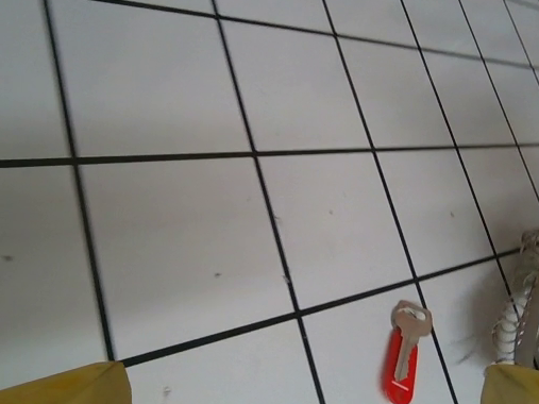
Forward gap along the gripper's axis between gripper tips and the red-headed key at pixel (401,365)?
0.127 m

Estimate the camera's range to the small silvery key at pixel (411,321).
0.274 m

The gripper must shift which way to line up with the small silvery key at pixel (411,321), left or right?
right

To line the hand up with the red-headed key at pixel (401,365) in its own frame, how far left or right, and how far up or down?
right: 0.060 m / down: 0.117 m

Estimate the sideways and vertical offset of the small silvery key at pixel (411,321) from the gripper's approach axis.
right: 0.071 m / down: 0.102 m

